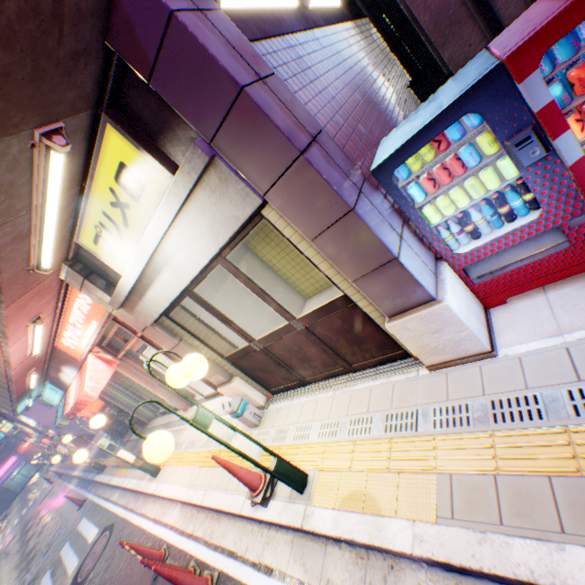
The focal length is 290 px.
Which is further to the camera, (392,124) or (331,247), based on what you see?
(392,124)

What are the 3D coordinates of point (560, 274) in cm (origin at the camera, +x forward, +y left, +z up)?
(276, -253, 17)

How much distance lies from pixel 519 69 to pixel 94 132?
3478mm

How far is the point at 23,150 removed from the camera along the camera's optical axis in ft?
7.33

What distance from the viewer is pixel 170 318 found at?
4949 millimetres

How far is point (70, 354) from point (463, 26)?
11042 millimetres

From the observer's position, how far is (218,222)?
289 centimetres

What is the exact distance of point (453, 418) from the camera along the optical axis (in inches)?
110

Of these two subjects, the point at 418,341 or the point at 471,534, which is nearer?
the point at 471,534

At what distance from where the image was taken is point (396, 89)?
6188mm

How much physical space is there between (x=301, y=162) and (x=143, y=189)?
173cm

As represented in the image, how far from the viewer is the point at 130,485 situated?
8625 millimetres

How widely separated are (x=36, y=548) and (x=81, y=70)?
20223 millimetres

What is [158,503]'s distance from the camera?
6867 mm

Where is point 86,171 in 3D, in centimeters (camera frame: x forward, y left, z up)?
(313, 220, 129)

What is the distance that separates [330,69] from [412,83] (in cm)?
416

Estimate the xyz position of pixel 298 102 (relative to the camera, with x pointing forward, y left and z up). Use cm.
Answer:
(252, -5, 164)

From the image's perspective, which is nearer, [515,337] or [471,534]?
[471,534]

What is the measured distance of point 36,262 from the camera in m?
3.67

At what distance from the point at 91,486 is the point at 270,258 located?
1418 centimetres

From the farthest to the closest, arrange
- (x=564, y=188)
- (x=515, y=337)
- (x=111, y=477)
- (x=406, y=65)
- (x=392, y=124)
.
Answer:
(x=111, y=477)
(x=406, y=65)
(x=392, y=124)
(x=515, y=337)
(x=564, y=188)

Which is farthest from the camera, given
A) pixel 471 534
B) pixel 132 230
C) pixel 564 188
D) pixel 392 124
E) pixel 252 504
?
pixel 392 124

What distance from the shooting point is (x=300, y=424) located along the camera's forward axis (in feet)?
14.7
